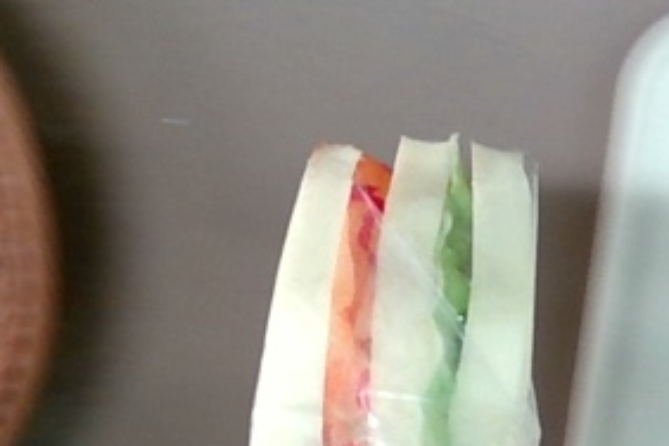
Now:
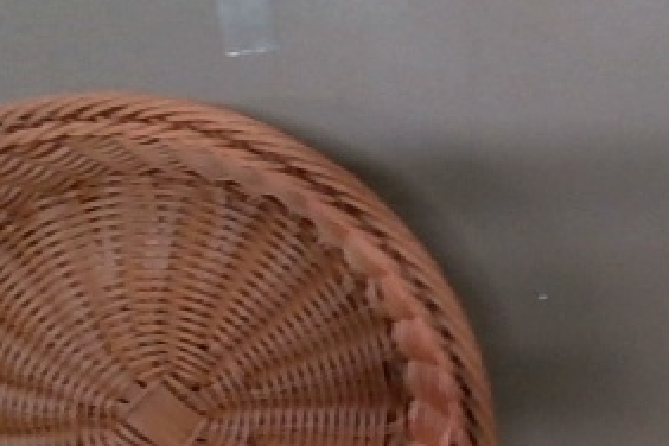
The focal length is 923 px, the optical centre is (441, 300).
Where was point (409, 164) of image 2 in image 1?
out of view
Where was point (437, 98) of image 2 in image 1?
out of view
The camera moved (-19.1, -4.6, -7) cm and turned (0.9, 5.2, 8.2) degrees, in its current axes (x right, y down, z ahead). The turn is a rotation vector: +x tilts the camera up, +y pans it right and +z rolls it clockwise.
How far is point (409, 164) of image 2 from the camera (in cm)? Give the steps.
Same point in image 1: out of view, so can't triangulate
Depth by eye: about 40.6 cm
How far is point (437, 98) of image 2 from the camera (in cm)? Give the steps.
Same point in image 1: out of view, so can't triangulate
Depth by eye: about 39.8 cm
